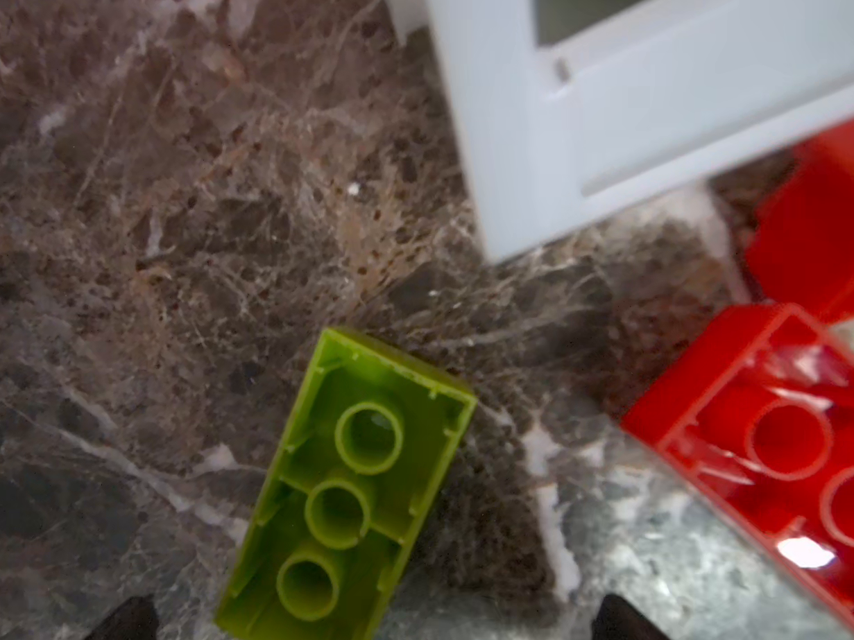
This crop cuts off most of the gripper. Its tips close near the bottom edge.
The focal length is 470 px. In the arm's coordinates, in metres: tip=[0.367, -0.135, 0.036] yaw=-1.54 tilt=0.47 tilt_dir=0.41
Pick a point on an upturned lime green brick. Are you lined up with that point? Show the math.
Upturned lime green brick: at (346, 510)
Spot straight below the gripper: (366, 624)
Error right in the image ~ -0.004 m
Error up in the image ~ 0.019 m
Image right, in the arm's axes = (cos(yaw), sin(yaw)) = (cos(-1.54), sin(-1.54)) = (0.031, -1.000)
Image up, in the arm's axes = (-sin(yaw), cos(yaw)) = (1.000, 0.031)
Move = error right * image right + error up * image up = -0.004 * (0.031, -1.000) + 0.019 * (1.000, 0.031) = (0.019, 0.005) m
Goal = tip + move = (0.367, -0.135) + (0.019, 0.005) = (0.386, -0.130) m
Distance to move = sqrt(0.019**2 + 0.005**2) = 0.01965 m
Lined up (within 0.02 m)? 0.01965 < 0.02, so yes
